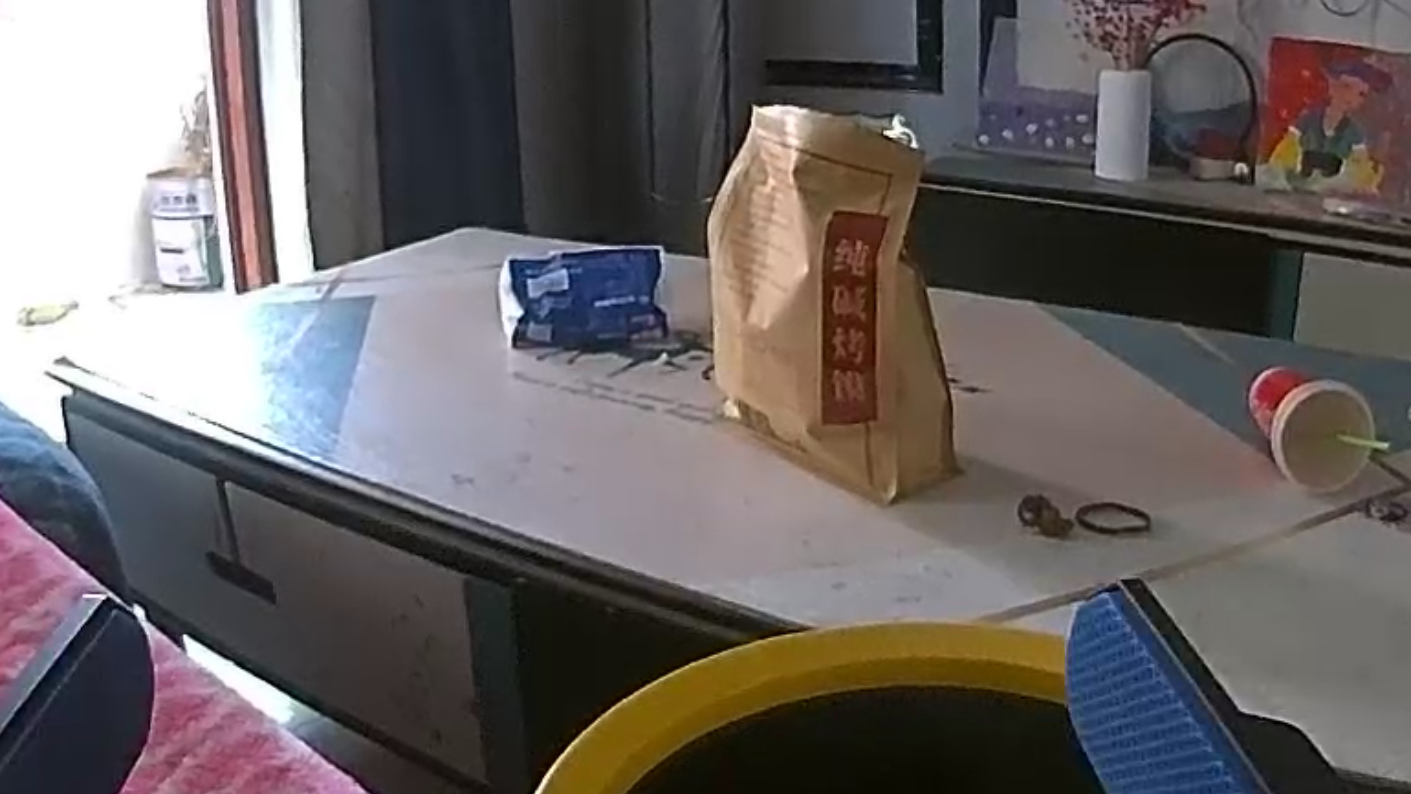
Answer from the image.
The blue packet, compared to the brown paper bag at (x=834, y=374), appears on the left side in the image.
In distance from the camera, the blue packet compared with the brown paper bag at (x=834, y=374) is farther.
